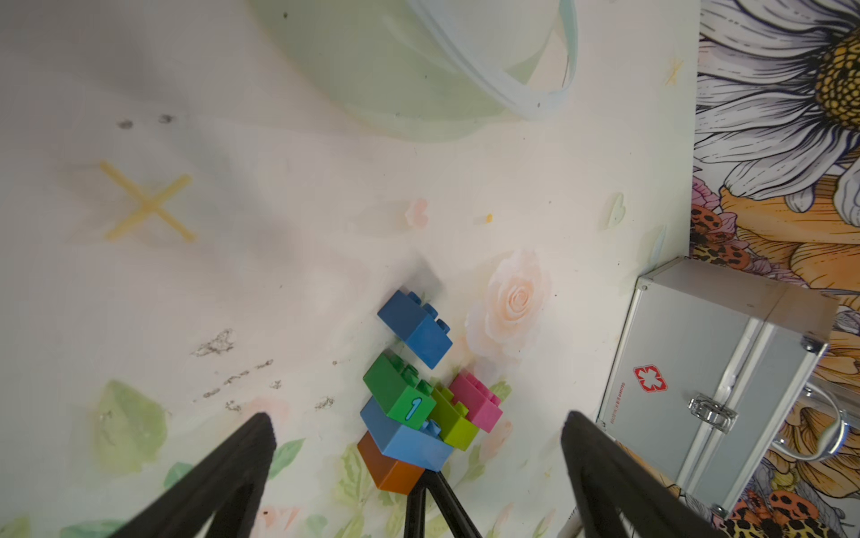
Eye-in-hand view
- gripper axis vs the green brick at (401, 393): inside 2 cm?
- No.
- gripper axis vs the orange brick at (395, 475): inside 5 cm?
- No.
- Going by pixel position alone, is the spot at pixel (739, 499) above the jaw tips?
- No.
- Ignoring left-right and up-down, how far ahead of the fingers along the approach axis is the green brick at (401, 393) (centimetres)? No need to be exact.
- Roughly 6 cm.
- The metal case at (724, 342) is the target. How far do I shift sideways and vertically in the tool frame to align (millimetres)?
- 352 mm right and 150 mm down.
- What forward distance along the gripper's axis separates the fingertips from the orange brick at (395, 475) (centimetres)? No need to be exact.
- Roughly 5 cm.
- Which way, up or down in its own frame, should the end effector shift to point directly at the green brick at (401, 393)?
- Down.
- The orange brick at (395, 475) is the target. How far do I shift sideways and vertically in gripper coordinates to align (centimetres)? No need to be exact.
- 2 cm left and 11 cm down.
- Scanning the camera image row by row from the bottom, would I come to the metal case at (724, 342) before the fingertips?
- No.
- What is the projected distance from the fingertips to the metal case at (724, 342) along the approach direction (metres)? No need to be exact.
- Roughly 0.21 m.
